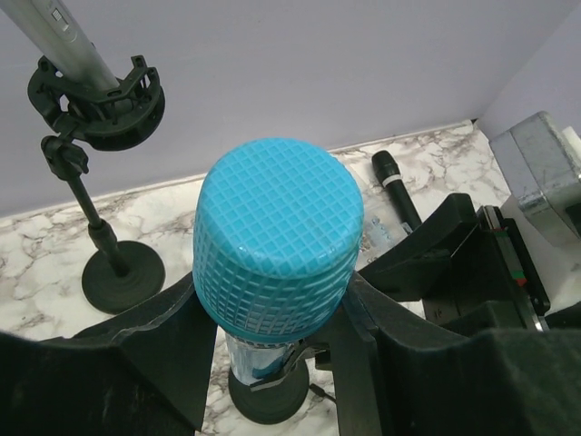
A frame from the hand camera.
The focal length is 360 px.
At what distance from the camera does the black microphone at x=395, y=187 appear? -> 66.5cm
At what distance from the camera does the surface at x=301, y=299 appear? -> 7.8cm
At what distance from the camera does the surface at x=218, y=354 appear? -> 48.7cm
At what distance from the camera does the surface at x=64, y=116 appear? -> 29.4cm
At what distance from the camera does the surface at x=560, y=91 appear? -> 71.6cm
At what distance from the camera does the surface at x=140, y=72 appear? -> 29.1cm
